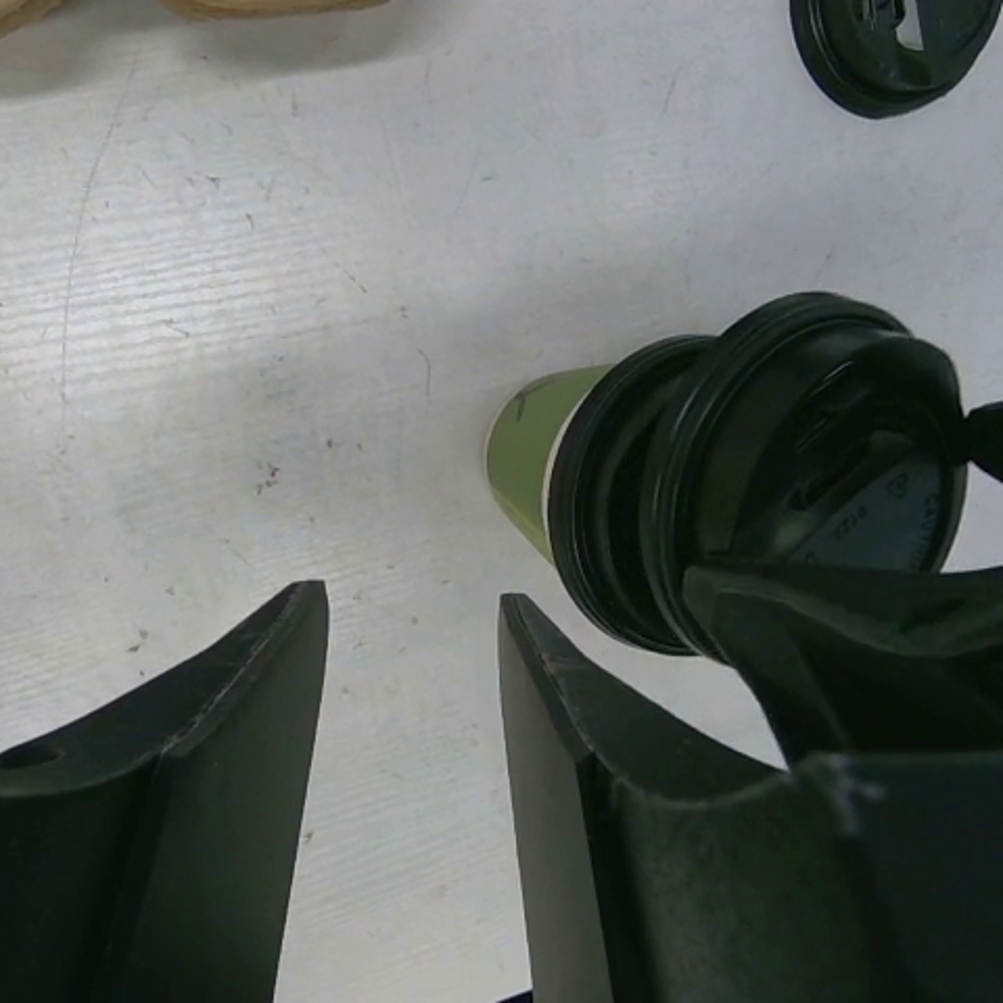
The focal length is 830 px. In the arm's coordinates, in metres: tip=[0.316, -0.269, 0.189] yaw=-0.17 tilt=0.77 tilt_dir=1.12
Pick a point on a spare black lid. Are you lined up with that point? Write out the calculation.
Spare black lid: pixel (895, 47)
Where the gripper would land, going straight down: (313, 487)
Gap right in the image ~ 0.224 m
Gap up in the image ~ 0.170 m
Image right, in the arm's axes = (cos(yaw), sin(yaw)) = (cos(-0.17), sin(-0.17)) = (0.986, -0.169)
Image up, in the arm's axes = (-sin(yaw), cos(yaw)) = (0.169, 0.986)
Move = gap right * image right + gap up * image up = 0.224 * (0.986, -0.169) + 0.170 * (0.169, 0.986) = (0.250, 0.130) m
New position = tip + move = (0.316, -0.269) + (0.250, 0.130) = (0.566, -0.139) m
Length of the move = sqrt(0.250**2 + 0.130**2) = 0.282 m
Lined up (within 0.02 m)? 0.282 >= 0.02, so no
